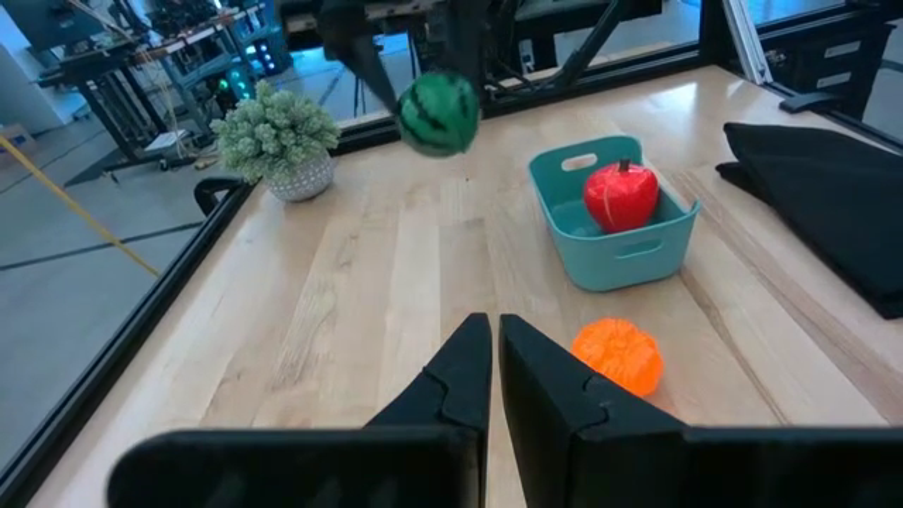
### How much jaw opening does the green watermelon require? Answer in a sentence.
For the green watermelon, the width is 56 mm.

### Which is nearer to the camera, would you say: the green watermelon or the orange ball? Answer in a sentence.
Of the orange ball and the green watermelon, the one nearer the lens is the orange ball.

